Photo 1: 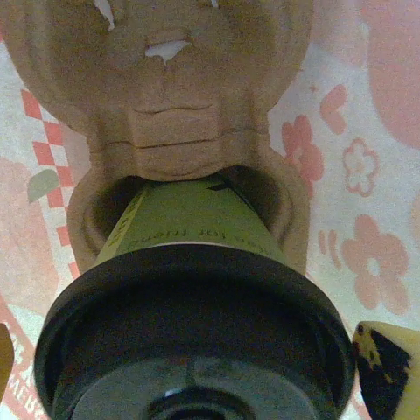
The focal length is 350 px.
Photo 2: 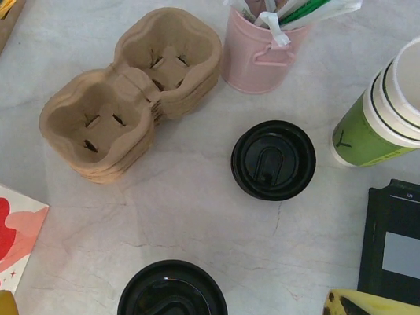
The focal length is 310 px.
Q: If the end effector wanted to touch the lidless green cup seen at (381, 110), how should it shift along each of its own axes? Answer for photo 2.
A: right by 192 mm, up by 15 mm and forward by 211 mm
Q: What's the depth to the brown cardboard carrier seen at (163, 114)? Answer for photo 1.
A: 142 mm
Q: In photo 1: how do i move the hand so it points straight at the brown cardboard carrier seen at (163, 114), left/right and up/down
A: left by 7 mm and up by 46 mm
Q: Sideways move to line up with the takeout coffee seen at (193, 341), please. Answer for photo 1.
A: right by 2 mm
